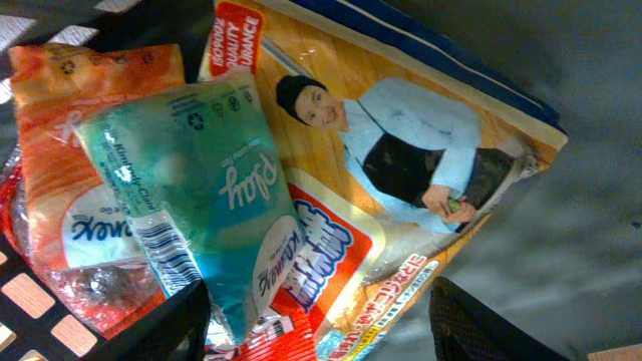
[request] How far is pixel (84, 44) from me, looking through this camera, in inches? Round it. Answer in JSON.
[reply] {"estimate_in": 5}
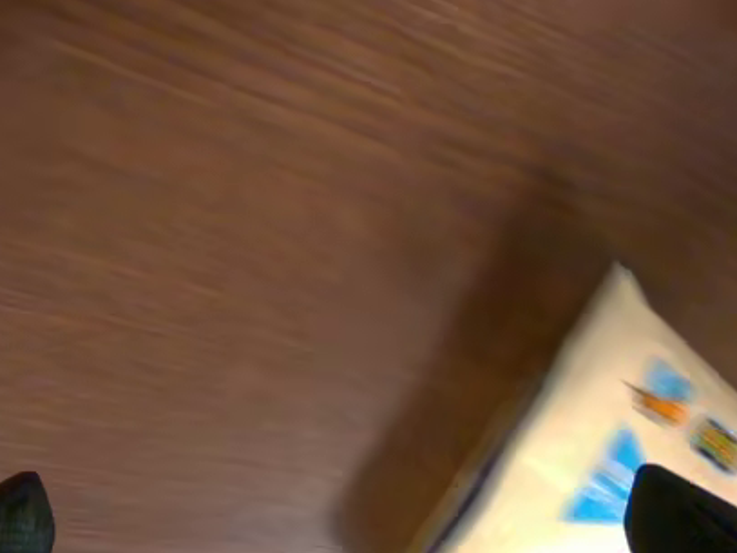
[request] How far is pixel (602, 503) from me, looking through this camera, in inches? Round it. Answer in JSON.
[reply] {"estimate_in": 7}
